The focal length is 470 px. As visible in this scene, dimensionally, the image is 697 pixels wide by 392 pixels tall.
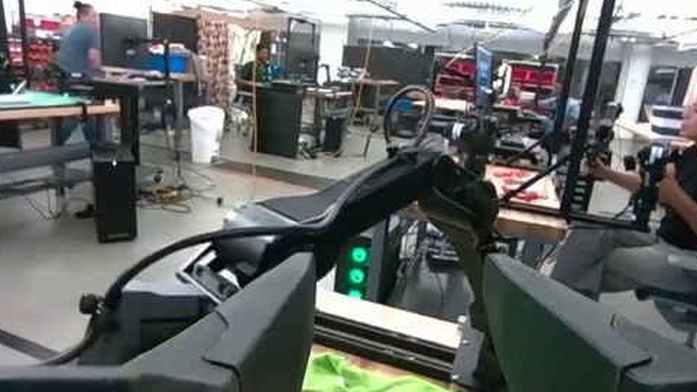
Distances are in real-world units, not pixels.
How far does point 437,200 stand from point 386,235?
1.696m

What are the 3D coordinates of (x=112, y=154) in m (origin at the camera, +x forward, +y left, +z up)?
(3.366, 1.677, 0.299)

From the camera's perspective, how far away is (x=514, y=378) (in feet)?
0.289

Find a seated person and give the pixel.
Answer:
(686,200)

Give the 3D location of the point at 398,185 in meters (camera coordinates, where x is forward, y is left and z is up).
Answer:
(0.412, -0.044, 0.009)

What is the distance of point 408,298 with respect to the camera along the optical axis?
2494 mm

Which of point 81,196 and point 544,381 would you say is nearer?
point 544,381

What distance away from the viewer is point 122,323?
0.281 m

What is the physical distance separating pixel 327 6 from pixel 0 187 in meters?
3.852

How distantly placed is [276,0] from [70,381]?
6.161m

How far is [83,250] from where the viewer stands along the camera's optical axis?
3110mm

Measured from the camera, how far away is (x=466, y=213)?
47.3 cm

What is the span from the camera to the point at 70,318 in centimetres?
234.9

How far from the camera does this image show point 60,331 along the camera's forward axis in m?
2.235

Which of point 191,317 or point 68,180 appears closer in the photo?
point 191,317

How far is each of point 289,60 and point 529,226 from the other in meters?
4.592

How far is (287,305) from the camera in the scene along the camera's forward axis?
0.078 metres

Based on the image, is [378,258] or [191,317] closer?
[191,317]
